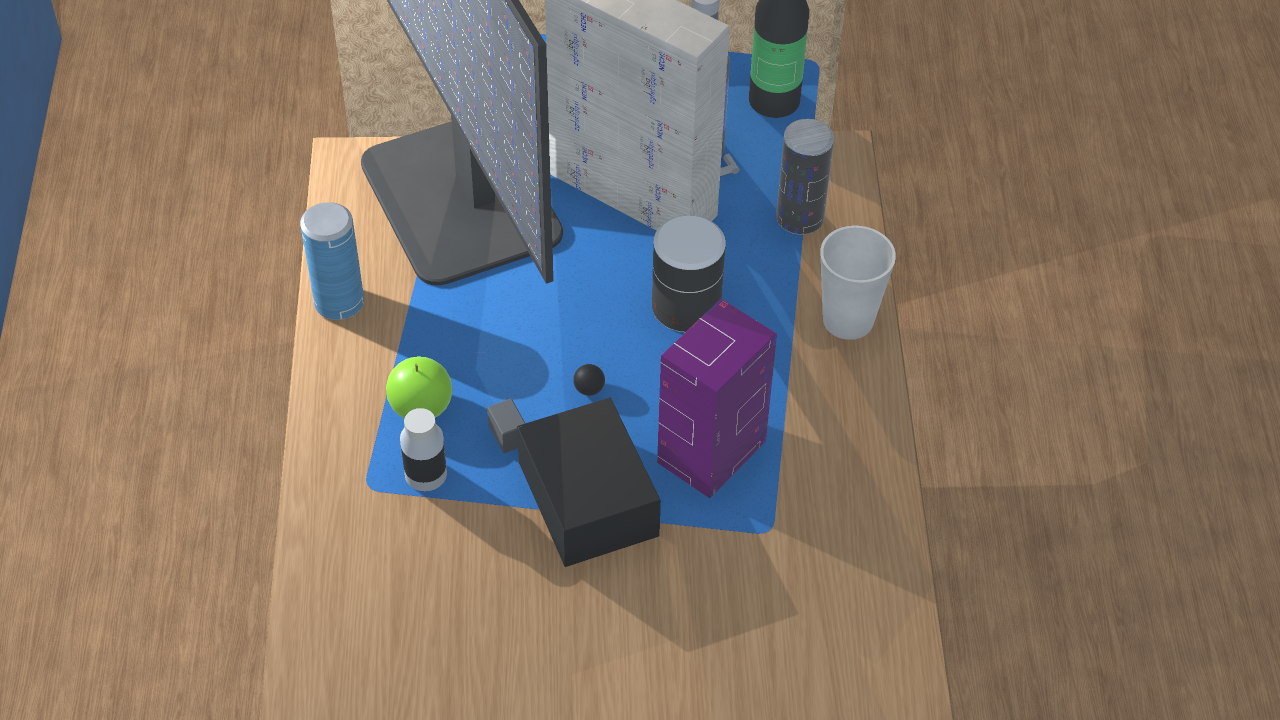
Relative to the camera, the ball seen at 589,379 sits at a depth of 2.10 m.
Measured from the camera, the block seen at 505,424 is 2.06 m away.
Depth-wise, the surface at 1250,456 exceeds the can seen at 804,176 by 0.86 m.
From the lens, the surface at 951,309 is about 3.21 m away.
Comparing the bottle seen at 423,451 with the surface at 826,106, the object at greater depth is the surface at 826,106.
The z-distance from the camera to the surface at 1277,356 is 3.16 m.
